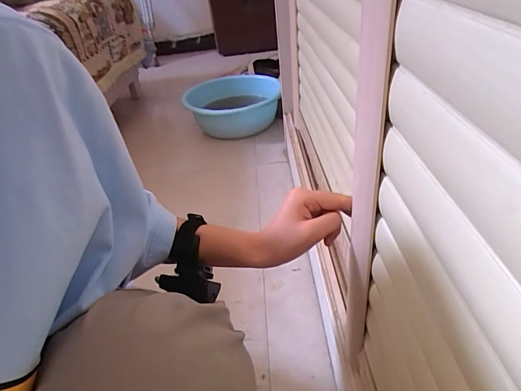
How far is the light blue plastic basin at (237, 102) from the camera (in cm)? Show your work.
Opposite edges: (181, 102), (281, 96)
True size ≈ 37.8 cm
Size in pixels = √((281 − 181)² + (102 − 96)²) = 100 px
Focal length ≈ 370 px
Depth = focal length × true size / size in pixels = 370 × 37.8 / 100 = 139.9 cm
